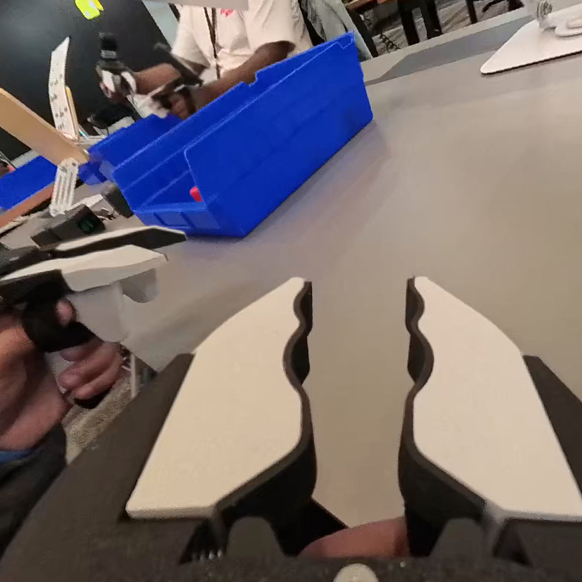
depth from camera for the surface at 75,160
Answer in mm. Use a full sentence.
In this image, the depth of the surface at 75,160 is roughly 1262 millimeters.

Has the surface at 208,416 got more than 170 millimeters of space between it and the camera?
no

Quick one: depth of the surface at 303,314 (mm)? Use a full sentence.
The range from the camera to the surface at 303,314 is 121 millimeters.

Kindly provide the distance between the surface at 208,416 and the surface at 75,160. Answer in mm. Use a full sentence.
The 3D distance between the surface at 208,416 and the surface at 75,160 comes to 1357 millimeters.

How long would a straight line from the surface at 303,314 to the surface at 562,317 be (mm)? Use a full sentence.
As the crow flies, the surface at 303,314 to the surface at 562,317 is 134 millimeters.

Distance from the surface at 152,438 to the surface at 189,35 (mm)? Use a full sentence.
The surface at 152,438 lies at a distance from the surface at 189,35 of about 1795 millimeters.

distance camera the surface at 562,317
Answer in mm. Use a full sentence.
In this image, the depth of the surface at 562,317 is roughly 171 millimeters.

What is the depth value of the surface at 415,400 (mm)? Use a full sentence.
The surface at 415,400 sits 77 millimeters from the camera.

